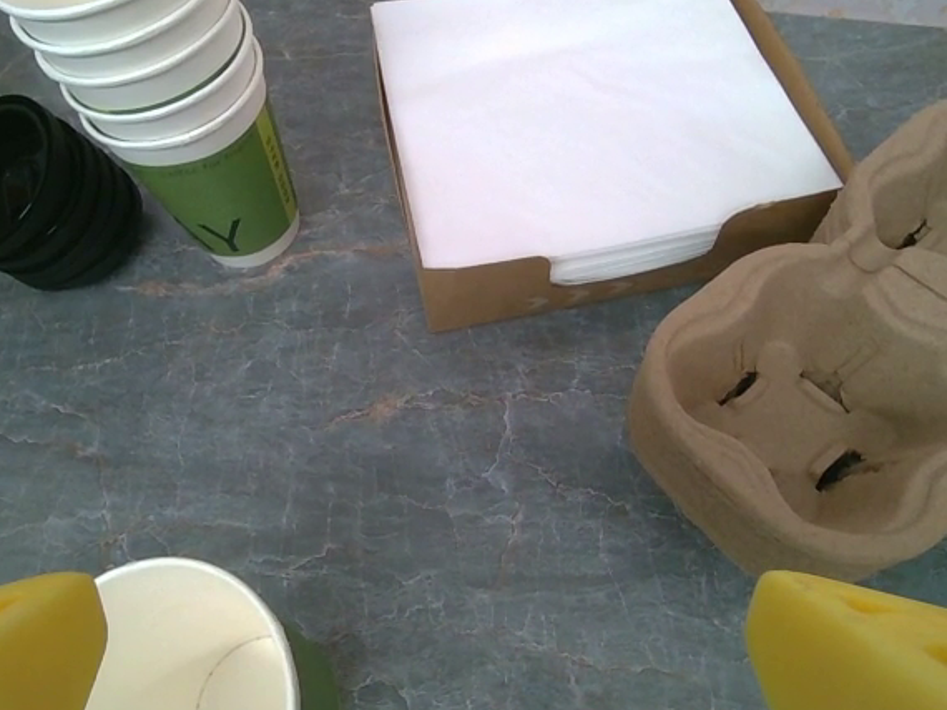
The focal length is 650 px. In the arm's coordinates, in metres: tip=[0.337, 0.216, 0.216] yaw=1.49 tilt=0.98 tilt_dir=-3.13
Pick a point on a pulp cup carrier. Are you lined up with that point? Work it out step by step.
Pulp cup carrier: pixel (813, 413)
Where the gripper would land if lowered straight down: (493, 680)
Gap right in the image ≈ 0.133 m
Gap up in the image ≈ 0.089 m
Image right, in the arm's axes = (cos(yaw), sin(yaw)) = (cos(1.49), sin(1.49)) = (0.081, 0.997)
Image up, in the arm's axes = (-sin(yaw), cos(yaw)) = (-0.997, 0.081)
Move = gap right * image right + gap up * image up = 0.133 * (0.081, 0.997) + 0.089 * (-0.997, 0.081) = (-0.078, 0.140) m
Goal = tip + move = (0.337, 0.216) + (-0.078, 0.140) = (0.259, 0.356) m
Length of the move = sqrt((-0.078)^2 + 0.140^2) = 0.160 m
Lined up (within 0.02 m)? 0.160 >= 0.02, so no
